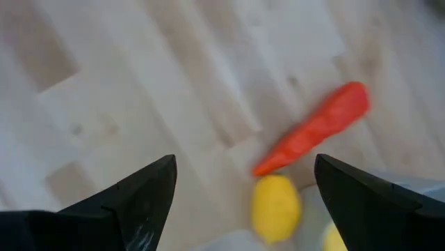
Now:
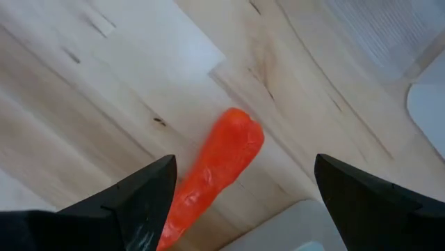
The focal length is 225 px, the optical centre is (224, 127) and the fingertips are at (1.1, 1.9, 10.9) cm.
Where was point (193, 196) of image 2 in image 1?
[310, 134]
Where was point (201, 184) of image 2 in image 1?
[318, 127]
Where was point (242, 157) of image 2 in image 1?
[352, 113]
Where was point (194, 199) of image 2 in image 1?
[310, 136]
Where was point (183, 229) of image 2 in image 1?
[295, 156]
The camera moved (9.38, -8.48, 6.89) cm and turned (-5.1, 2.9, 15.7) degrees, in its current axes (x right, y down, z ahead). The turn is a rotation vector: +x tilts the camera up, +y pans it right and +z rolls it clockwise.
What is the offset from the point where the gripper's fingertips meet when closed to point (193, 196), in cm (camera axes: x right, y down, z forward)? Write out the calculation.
Same point in image 1: (310, 134)
Lens distortion: small
Without the rotation = (310, 134) rotated by (5.1, -2.9, -15.7) degrees = (294, 93)
Parallax in y = 93 - 196 = -103 px
Pixels from centre = 93 - 127 = -34 px
Depth = (focal length * move down - pixels from centre * move ahead) / parallax = (225 * (-8.48) - (-34) * 6.89) / (-103) = (-1908 - (-234.26)) / (-103) = -1673.74 / (-103) = 16.2 cm
Right of the camera = (x - centre x) * depth / focal length = (193 - 224) * 16.2 / 225 = -2.2 cm
Down from the camera = (y - centre y) * depth / focal length = (196 - 127) * 16.2 / 225 = 5.0 cm
Offset = (right, down, depth) - fingertips = (-2.2, 5.0, 16.2) - (1.1, 1.9, 10.9) = (-3.3, 3.1, 5.3) cm
Is that point where the fingertips would close? no
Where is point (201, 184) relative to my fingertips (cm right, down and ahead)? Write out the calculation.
Same point in image 1: (318, 127)
Lens distortion: small
Without the rotation = (318, 127) rotated by (5.1, -2.9, -15.7) degrees = (300, 84)
Parallax in y = 84 - 184 = -100 px
Pixels from centre = 84 - 127 = -43 px
Depth = (focal length * move down - pixels from centre * move ahead) / parallax = (225 * (-8.48) - (-43) * 6.89) / (-100) = (-1908 - (-296.27)) / (-100) = -1611.73 / (-100) = 16.1 cm
Right of the camera = (x - centre x) * depth / focal length = (201 - 224) * 16.1 / 225 = -1.6 cm
Down from the camera = (y - centre y) * depth / focal length = (184 - 127) * 16.1 / 225 = 4.1 cm
Offset = (right, down, depth) - fingertips = (-1.6, 4.1, 16.1) - (1.1, 1.9, 10.9) = (-2.7, 2.2, 5.2) cm
Is that point where the fingertips would close? no
